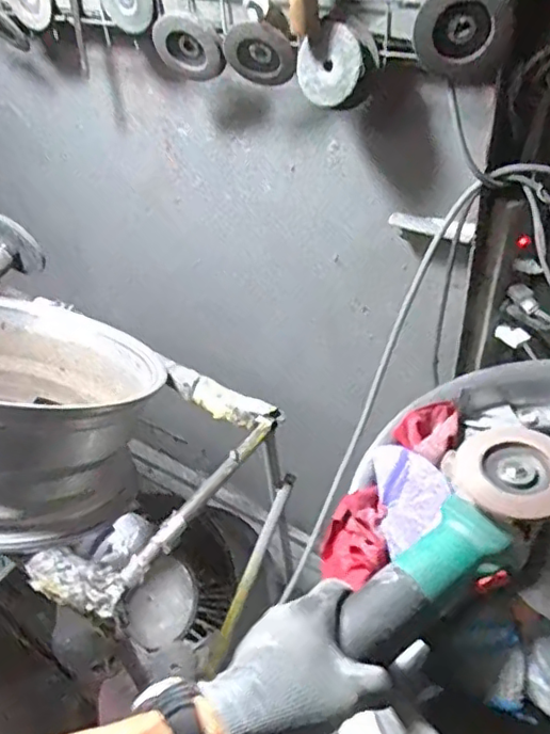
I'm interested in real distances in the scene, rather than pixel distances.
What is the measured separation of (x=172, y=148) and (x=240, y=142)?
14.4cm

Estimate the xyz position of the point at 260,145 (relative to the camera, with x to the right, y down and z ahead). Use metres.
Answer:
(-0.021, -0.322, 0.903)

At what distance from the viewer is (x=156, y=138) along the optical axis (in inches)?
39.91

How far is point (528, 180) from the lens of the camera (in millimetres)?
689

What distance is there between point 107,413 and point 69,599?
211mm

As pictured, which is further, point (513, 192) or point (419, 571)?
point (513, 192)

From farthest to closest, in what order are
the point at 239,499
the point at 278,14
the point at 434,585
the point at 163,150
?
the point at 239,499 > the point at 163,150 > the point at 278,14 > the point at 434,585

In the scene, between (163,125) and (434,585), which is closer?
(434,585)

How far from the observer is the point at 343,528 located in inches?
23.27

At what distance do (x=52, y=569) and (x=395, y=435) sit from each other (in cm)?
42.0

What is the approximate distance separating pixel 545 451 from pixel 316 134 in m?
0.532

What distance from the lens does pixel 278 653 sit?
0.434m

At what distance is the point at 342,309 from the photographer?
1.036 metres

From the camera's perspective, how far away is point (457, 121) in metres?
0.683

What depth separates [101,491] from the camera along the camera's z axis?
32.15 inches

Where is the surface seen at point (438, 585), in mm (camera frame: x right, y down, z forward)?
(128, 170, 493)

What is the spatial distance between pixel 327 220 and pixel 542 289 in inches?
12.75

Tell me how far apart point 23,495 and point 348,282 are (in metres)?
0.560

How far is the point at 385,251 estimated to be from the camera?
2.942 ft

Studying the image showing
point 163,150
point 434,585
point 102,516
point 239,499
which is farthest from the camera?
point 239,499

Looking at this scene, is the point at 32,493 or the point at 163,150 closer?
the point at 32,493

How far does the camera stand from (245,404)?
886 mm

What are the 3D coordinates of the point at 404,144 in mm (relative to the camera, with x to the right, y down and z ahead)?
(161, -277, 773)
